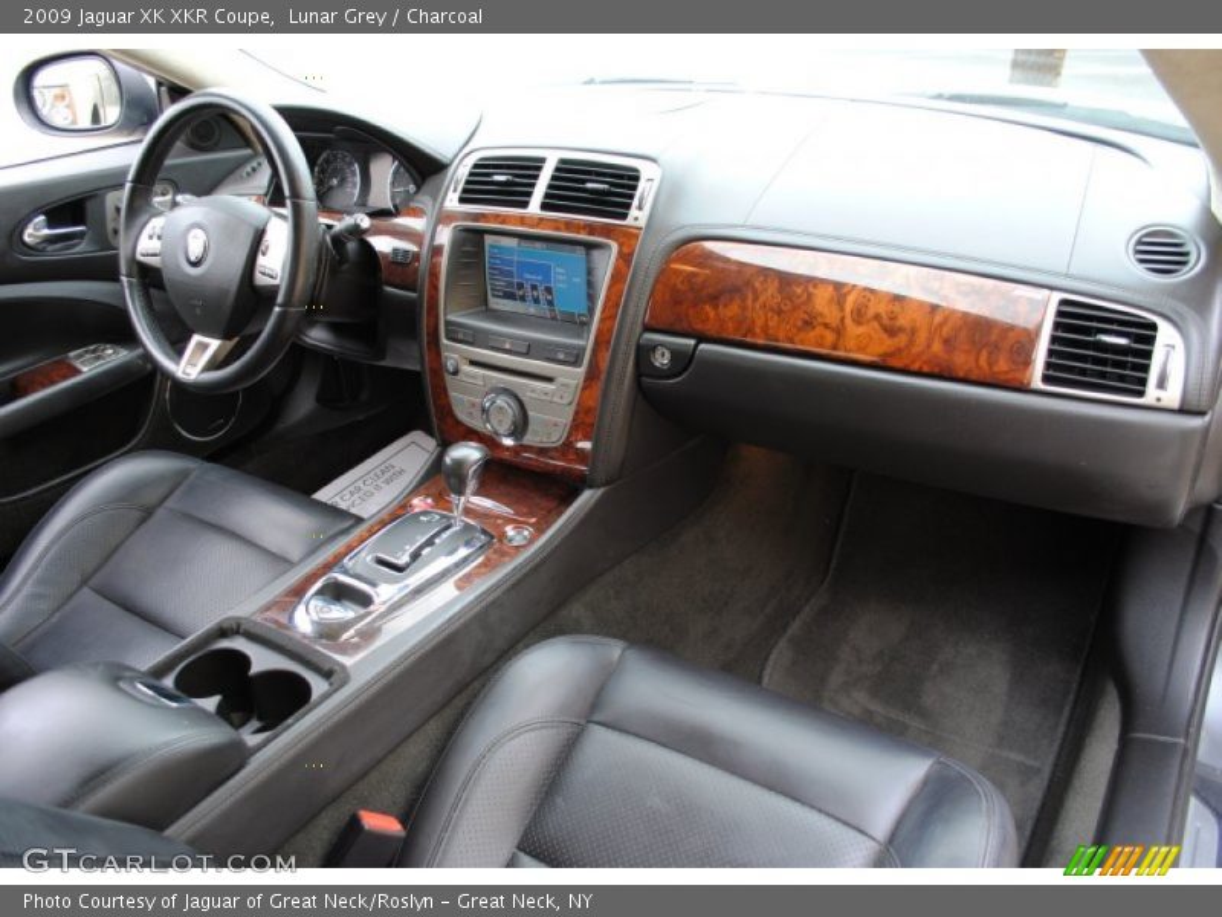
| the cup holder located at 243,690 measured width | 0.08 m |
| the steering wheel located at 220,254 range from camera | 1.78 m |
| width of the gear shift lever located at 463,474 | 0.04 m |
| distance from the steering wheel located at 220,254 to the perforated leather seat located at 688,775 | 0.84 m |
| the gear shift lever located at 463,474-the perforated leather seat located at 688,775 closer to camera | the perforated leather seat |
